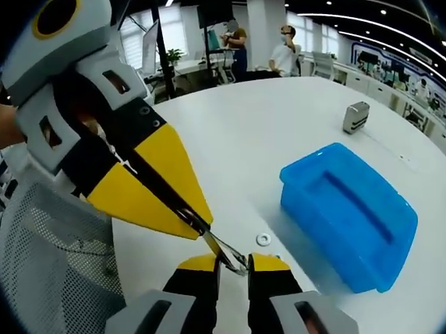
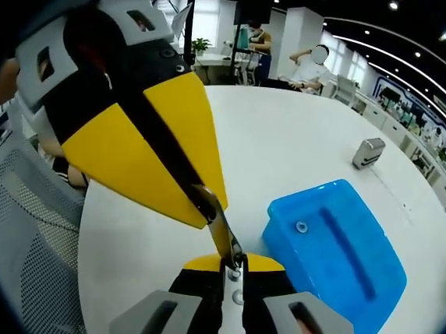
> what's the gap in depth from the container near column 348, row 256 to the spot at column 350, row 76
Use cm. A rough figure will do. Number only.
334
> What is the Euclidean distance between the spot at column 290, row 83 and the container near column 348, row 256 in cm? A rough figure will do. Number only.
195
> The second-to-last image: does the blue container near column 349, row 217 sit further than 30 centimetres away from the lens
no
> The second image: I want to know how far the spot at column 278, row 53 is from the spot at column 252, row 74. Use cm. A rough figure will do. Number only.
211
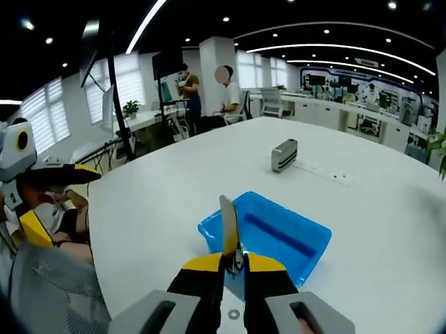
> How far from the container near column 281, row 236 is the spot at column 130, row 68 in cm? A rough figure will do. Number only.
445
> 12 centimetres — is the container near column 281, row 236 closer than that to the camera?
no
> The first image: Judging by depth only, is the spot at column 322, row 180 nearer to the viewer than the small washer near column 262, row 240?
no
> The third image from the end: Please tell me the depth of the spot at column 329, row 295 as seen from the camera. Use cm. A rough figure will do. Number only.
10
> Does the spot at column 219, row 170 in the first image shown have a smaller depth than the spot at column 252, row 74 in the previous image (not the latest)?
yes
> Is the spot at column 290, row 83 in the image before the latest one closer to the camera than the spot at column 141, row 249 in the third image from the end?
no
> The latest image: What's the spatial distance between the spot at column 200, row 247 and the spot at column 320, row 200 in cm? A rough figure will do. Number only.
28
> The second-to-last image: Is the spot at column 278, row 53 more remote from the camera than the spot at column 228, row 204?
yes
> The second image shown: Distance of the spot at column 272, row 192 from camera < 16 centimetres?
no
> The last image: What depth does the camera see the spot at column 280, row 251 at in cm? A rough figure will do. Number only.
23
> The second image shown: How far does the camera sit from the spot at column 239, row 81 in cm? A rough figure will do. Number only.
196
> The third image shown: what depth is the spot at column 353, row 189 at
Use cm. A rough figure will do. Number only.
33
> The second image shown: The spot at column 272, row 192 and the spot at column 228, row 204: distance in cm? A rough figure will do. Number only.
6
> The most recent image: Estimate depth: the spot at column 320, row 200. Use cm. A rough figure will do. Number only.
32
